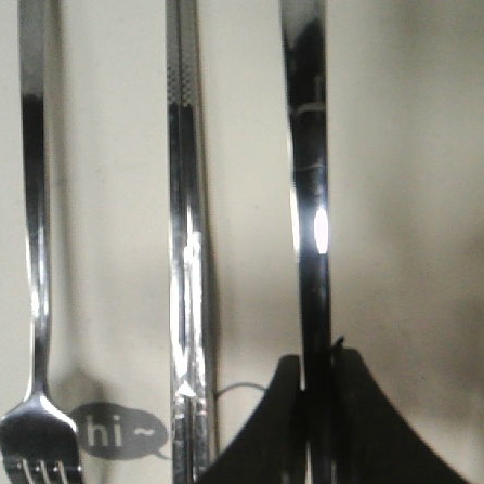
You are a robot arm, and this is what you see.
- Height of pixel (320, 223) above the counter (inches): 1.9
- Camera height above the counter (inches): 6.0
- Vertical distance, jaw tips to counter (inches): 1.6
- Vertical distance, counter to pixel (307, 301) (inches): 1.8
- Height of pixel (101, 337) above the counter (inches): 0.0
